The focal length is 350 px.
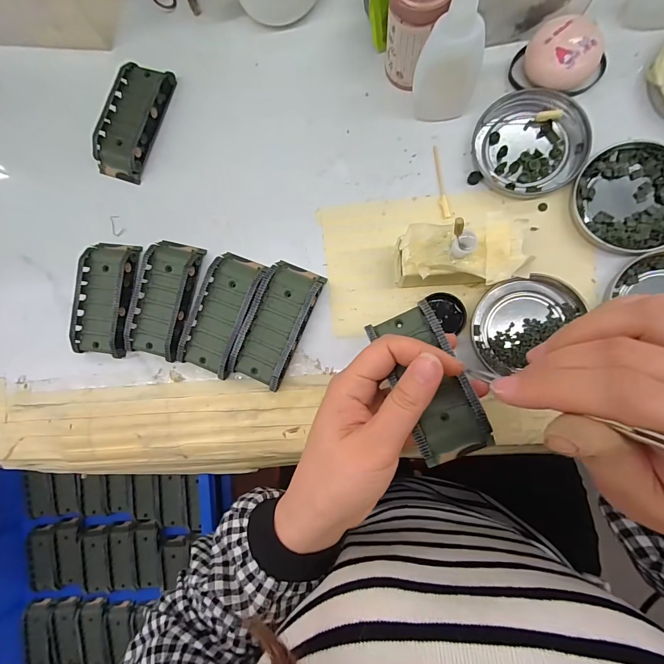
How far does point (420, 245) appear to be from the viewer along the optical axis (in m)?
0.254

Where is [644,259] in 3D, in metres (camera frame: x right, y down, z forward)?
(0.218, -0.049, 0.265)

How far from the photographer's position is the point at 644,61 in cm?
28.9

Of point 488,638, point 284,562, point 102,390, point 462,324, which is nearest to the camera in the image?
point 488,638

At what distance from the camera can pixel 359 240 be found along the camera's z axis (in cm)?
29.5

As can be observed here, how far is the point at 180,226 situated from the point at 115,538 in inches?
19.14

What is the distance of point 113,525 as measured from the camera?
1.687 feet

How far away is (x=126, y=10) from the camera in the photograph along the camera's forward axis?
1.131 feet

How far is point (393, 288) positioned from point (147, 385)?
22.2 cm

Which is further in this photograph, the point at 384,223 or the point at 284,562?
the point at 384,223

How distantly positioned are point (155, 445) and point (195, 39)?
0.360 meters

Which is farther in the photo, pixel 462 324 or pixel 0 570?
pixel 0 570

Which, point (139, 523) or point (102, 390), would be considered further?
point (139, 523)

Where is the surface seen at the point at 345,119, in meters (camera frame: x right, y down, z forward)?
(0.010, -0.173, 0.309)

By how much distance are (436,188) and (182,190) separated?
21.4 cm

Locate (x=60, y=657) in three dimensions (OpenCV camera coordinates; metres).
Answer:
(-0.415, 0.498, 0.481)

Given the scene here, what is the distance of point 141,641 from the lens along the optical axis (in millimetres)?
242

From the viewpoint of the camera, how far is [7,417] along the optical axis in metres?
0.305

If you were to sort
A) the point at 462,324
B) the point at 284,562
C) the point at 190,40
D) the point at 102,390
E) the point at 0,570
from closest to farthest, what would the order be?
the point at 284,562 → the point at 462,324 → the point at 102,390 → the point at 190,40 → the point at 0,570

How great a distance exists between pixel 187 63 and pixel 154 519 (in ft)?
1.849

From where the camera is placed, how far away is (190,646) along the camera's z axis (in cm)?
22.9

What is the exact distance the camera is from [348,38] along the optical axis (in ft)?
1.032

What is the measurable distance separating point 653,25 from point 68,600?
92.7cm
